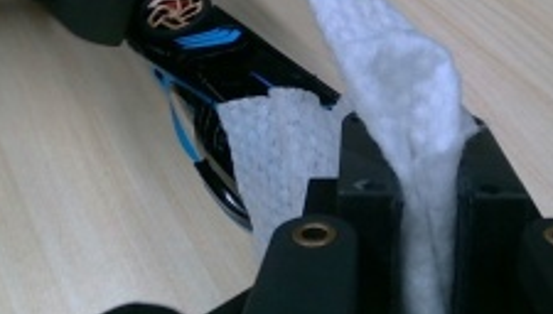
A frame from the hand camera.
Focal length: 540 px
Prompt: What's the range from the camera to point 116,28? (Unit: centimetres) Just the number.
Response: 14.9

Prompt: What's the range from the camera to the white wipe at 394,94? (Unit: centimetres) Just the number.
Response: 9.6

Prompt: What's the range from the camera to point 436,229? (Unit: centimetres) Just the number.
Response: 8.5

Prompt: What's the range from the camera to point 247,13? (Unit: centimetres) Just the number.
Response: 24.9

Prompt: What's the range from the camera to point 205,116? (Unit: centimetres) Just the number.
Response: 13.6

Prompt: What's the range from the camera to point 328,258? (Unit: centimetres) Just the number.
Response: 6.5

